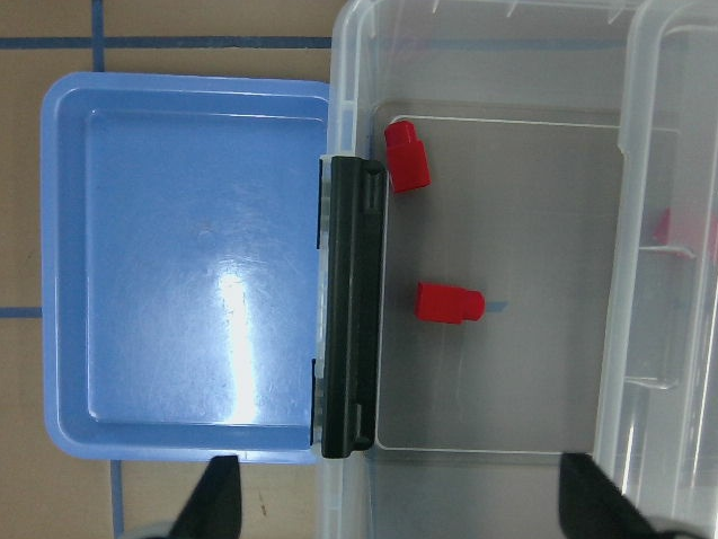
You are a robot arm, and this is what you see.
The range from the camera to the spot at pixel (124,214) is 473mm.
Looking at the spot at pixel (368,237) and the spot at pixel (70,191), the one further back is the spot at pixel (70,191).
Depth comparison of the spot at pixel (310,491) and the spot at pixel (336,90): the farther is the spot at pixel (310,491).
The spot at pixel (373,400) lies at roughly 321mm from the camera.
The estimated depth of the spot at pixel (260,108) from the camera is 460mm.
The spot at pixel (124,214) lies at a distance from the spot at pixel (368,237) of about 273mm.
